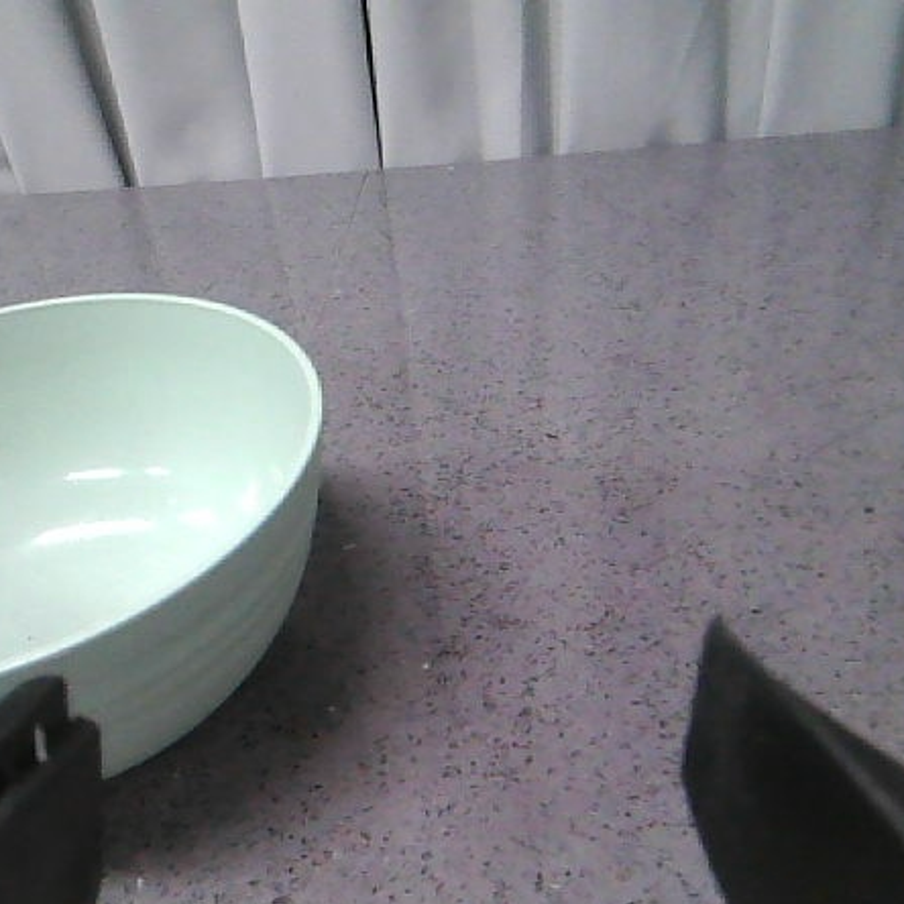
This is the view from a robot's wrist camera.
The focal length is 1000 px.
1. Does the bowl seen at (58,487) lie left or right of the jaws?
Left.
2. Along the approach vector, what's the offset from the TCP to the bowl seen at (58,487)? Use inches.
10.5 inches.
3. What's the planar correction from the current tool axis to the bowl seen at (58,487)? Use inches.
Left 4.9 inches; down 3.0 inches.
